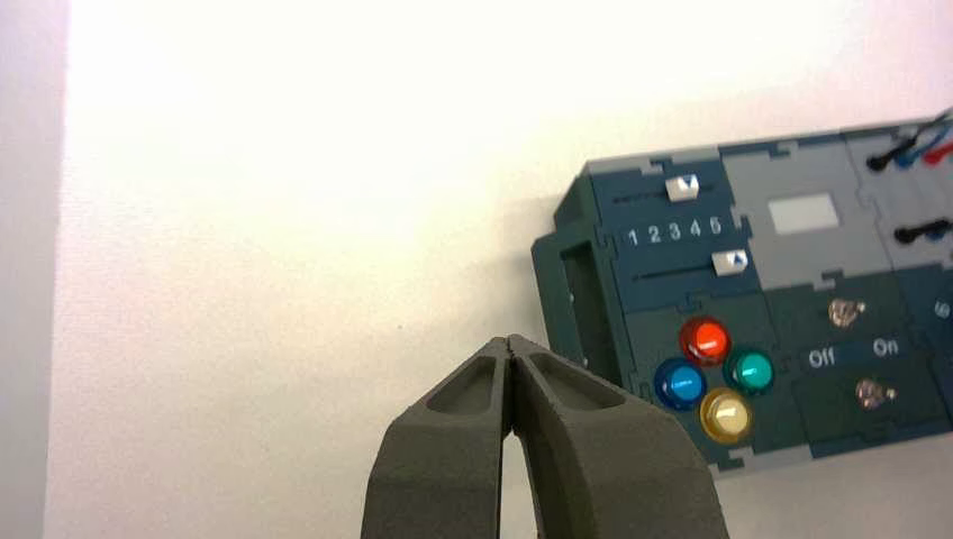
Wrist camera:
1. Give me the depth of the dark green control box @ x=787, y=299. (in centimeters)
32.4 centimetres.
